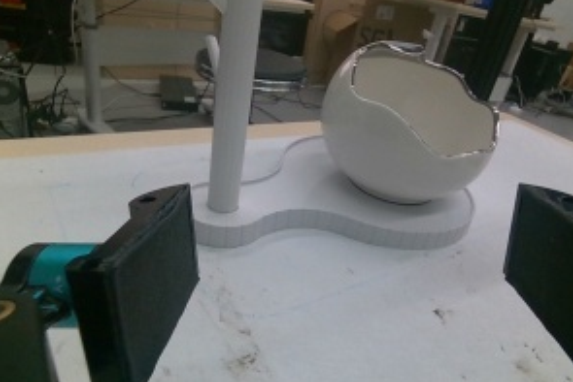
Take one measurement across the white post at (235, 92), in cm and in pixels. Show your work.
Physical size ~ 2.0 cm
Opposite edges: (216, 90), (251, 94)
Size in the image = sqrt((251 - 216)**2 + (94 - 90)**2) = 35 px
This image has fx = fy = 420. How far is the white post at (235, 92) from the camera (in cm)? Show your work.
Depth = focal length * physical size / size in the image = 420 * 2.0 / 35 = 24.0 cm
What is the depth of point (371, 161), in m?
0.30
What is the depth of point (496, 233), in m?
0.35
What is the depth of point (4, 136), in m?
1.38
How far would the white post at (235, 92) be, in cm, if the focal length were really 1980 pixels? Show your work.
Depth = focal length * physical size / size in the image = 1980 * 2.0 / 35 = 113.1 cm
